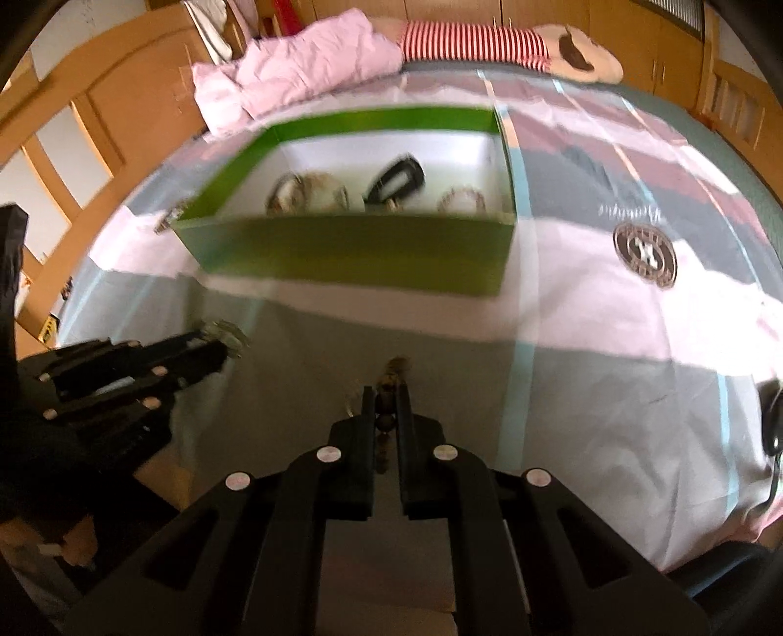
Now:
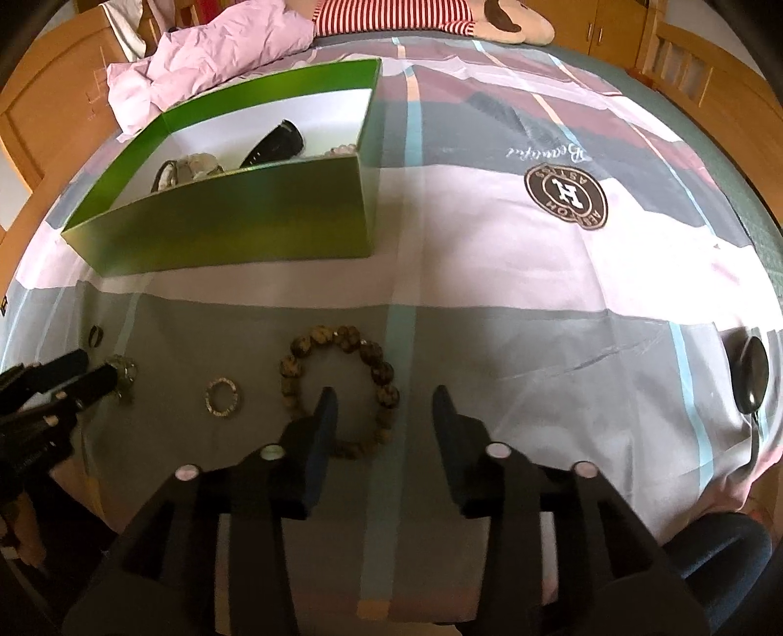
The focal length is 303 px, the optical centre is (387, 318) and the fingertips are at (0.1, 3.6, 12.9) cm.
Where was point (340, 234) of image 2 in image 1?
[474, 277]
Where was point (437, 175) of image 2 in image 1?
[545, 228]
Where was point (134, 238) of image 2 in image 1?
[253, 246]
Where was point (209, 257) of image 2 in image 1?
[337, 276]
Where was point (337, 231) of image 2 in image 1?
[471, 274]
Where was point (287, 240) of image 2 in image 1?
[421, 274]
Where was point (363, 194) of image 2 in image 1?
[509, 254]
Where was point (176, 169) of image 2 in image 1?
[302, 186]
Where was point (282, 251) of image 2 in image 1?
[415, 282]
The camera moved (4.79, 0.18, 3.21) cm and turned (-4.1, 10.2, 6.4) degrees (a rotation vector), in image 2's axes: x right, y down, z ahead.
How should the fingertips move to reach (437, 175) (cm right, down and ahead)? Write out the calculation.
Same point in image 1: (545, 228)
Lens distortion: too large to triangulate
Depth ≈ 21.6 cm
Right of the camera ≈ 3.9 cm
Down from the camera ≈ -11.2 cm
Offset = (right, down, depth) - fingertips = (3.9, -11.2, 21.6) - (0.1, 3.6, 12.9) = (3.8, -14.8, 8.7) cm
Between the fingers? no
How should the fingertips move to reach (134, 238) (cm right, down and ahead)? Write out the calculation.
Same point in image 1: (253, 246)
Lens distortion: too large to triangulate
Depth ≈ 15.1 cm
Right of the camera ≈ -17.8 cm
Down from the camera ≈ -5.6 cm
Offset = (right, down, depth) - fingertips = (-17.8, -5.6, 15.1) - (0.1, 3.6, 12.9) = (-17.9, -9.2, 2.2) cm
Between the fingers? no
